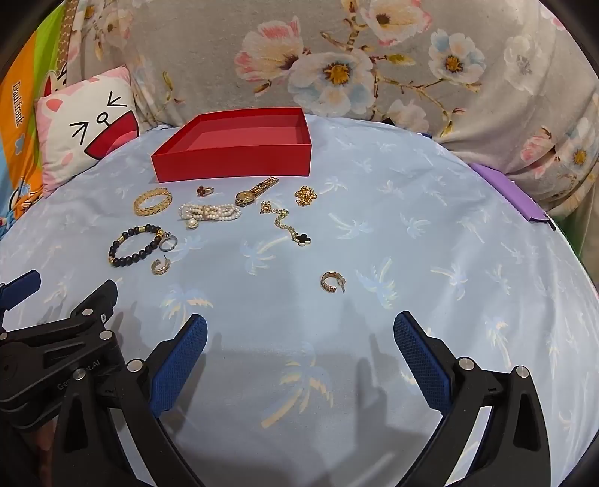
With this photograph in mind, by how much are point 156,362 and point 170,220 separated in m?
0.204

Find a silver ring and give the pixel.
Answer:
(167, 242)

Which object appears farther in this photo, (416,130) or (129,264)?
(416,130)

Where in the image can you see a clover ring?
(205, 191)

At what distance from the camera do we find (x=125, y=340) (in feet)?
0.413

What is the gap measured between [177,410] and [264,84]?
2.160 feet

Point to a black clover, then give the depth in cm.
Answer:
[290, 225], 23.4 cm

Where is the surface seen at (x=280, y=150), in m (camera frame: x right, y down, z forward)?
(-0.026, -0.135, 0.286)

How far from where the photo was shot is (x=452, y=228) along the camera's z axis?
0.814ft

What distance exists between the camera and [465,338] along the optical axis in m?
0.140

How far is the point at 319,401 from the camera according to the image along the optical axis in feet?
0.375

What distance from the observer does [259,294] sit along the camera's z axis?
16.9 centimetres

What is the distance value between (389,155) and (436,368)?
1.400 feet

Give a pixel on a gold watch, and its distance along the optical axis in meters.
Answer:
(257, 192), 0.276 meters

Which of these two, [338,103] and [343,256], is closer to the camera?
[343,256]

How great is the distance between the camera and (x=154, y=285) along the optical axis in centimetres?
16.6

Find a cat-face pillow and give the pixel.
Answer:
[82,124]

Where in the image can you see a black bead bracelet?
[136,245]

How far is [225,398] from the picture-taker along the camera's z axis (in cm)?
11.1

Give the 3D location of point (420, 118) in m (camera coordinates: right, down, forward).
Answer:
(0.324, -0.361, 0.492)

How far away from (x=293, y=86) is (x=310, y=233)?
1.593ft

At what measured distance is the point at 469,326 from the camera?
14.8 centimetres

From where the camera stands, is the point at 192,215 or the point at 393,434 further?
the point at 192,215
